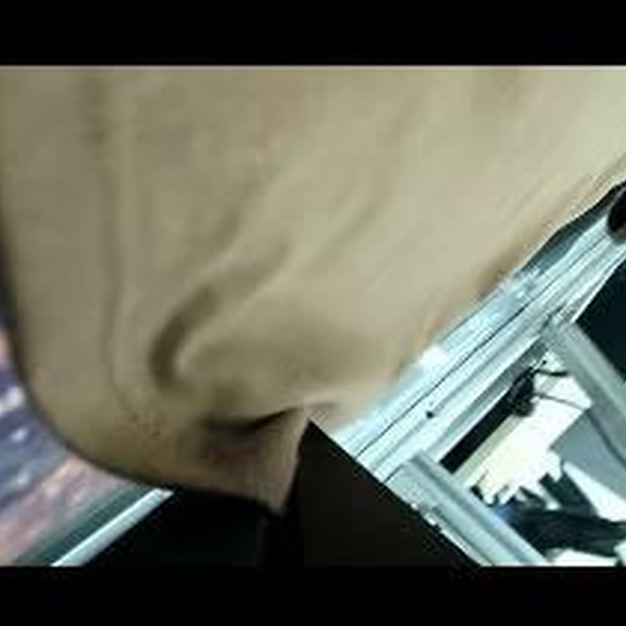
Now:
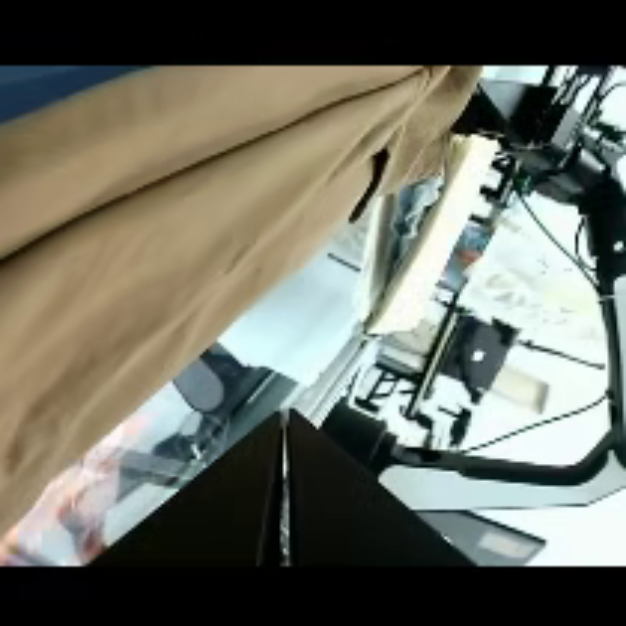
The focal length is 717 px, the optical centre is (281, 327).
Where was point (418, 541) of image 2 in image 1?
on the gripper
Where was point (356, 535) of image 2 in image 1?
on the gripper
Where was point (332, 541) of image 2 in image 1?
on the gripper
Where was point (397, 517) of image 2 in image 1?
on the gripper
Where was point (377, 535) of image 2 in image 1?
on the gripper
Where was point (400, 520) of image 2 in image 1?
on the gripper
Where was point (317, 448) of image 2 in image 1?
on the gripper
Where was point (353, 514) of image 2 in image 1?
on the gripper
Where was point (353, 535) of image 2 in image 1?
on the gripper
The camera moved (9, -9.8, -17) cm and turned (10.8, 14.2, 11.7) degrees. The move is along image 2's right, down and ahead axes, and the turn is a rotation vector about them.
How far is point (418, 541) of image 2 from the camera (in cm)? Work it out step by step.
Match in image 1: it moves with the camera, so can't triangulate
Estimated depth ≈ 11.7 cm
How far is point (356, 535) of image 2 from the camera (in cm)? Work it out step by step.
Match in image 1: it moves with the camera, so can't triangulate
Estimated depth ≈ 12.1 cm
